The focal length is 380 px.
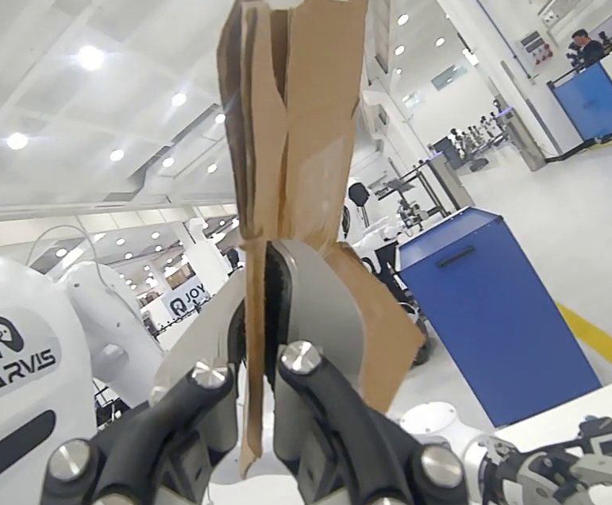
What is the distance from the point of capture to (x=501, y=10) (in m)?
4.907

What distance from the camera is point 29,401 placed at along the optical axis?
24.0 cm

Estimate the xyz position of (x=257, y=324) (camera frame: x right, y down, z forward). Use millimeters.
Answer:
(-12, 20, 103)

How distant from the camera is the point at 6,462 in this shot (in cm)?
21.8

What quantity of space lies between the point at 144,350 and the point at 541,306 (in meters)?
1.439

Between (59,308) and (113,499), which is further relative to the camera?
(59,308)

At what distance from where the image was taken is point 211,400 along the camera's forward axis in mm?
79

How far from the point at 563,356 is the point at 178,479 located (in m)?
1.744

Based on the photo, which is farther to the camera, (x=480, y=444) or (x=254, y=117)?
(x=480, y=444)

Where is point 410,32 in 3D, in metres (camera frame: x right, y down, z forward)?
(1.744, -3.567, 6.686)

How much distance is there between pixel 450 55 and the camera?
6.833m

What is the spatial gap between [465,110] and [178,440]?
24.103 ft

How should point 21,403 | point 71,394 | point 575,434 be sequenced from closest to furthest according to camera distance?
1. point 21,403
2. point 71,394
3. point 575,434

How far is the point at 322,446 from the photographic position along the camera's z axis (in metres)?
0.078

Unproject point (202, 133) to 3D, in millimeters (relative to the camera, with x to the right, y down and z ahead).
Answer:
(-1659, -1993, 6402)

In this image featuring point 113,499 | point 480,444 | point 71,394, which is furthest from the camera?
point 480,444

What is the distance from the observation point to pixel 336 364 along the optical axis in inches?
3.88

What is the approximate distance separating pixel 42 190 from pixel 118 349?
598.8cm

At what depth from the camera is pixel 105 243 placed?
6.094 metres

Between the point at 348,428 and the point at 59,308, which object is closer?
the point at 348,428

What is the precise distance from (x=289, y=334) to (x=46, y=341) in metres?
0.266

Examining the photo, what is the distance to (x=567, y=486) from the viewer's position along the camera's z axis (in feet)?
1.180

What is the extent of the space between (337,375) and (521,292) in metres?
1.589
